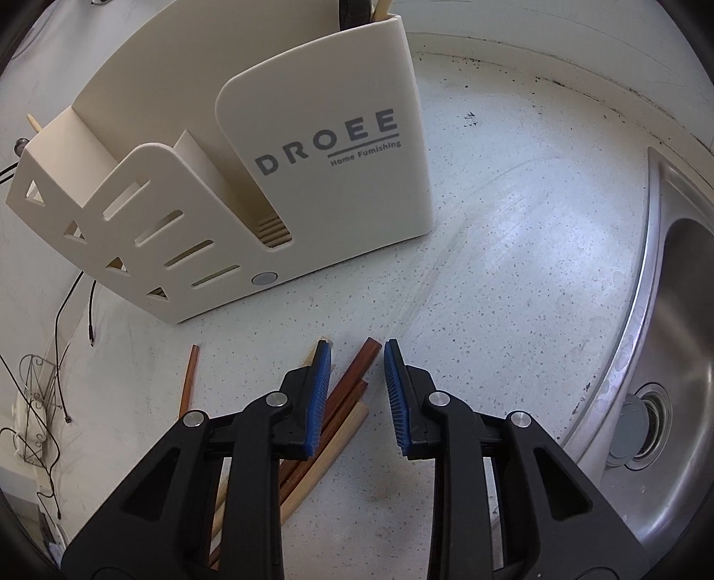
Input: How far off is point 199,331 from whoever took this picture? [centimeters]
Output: about 16.8 centimeters
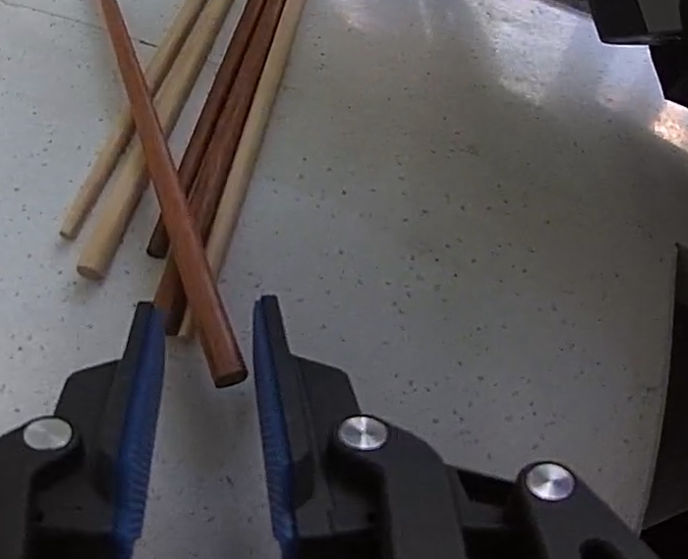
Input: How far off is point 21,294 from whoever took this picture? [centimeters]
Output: about 14.0 centimeters
